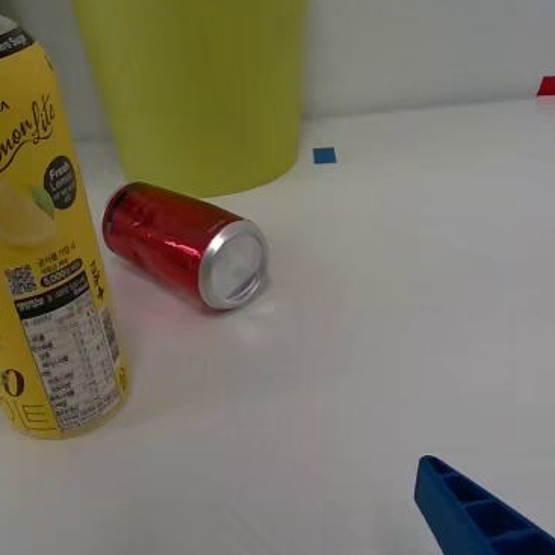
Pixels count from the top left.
What width must the gripper clear to close on the red can near 209,254? -> 2.1 inches or so.
